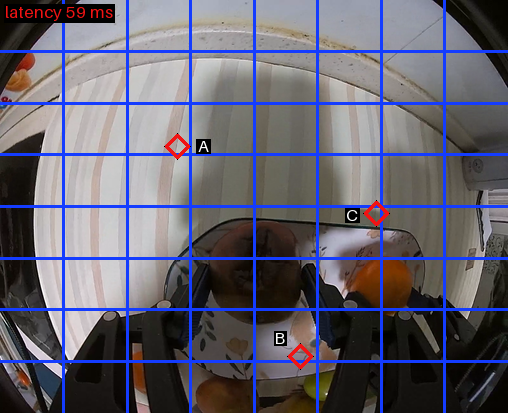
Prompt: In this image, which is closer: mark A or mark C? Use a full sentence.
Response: Mark A and mark C differ in depth, and the closer of them is mark A.

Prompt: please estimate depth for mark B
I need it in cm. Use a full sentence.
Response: Looking through the camera, mark B is about 16.0 cm away.

